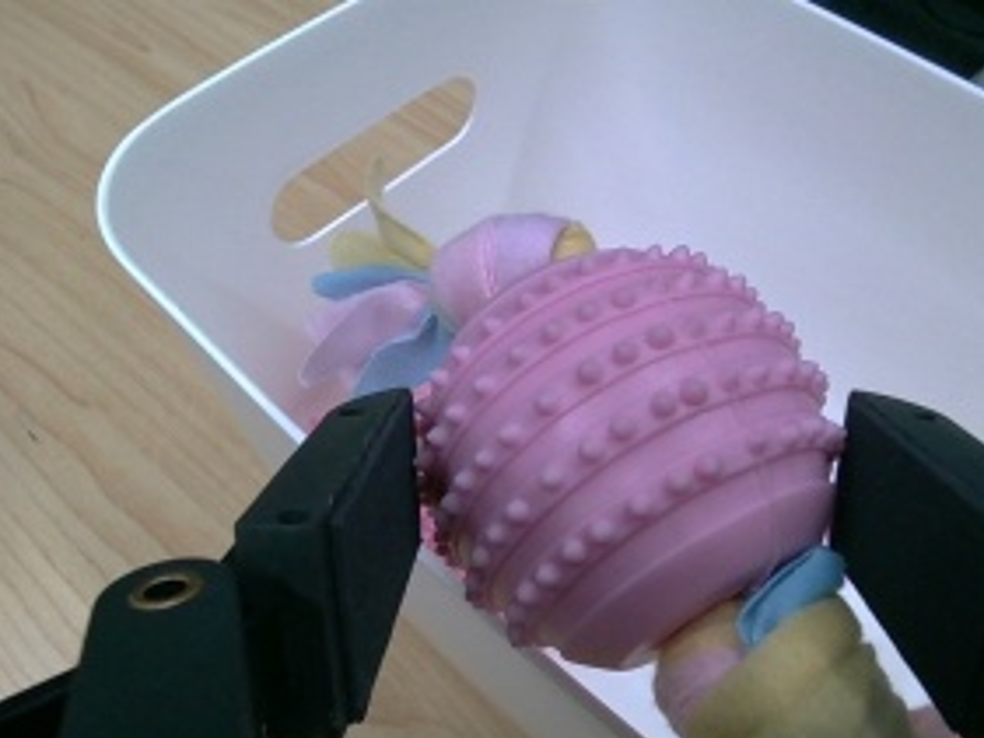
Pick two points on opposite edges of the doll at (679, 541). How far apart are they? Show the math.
Physical span: about 4.4 cm
Edges: (544, 645), (834, 425)
Span in pixels = sqrt((834 - 544)^2 + (645 - 425)^2) = 364 px
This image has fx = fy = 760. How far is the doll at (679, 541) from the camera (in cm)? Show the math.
Depth = focal length * physical span / span in pixels = 760 * 4.4 / 364 = 9.2 cm
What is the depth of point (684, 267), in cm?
9.6
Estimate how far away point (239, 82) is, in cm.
18.4
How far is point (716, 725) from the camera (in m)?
0.081
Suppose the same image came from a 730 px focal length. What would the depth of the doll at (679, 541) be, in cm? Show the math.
Depth = focal length * physical span / span in pixels = 730 * 4.4 / 364 = 8.8 cm
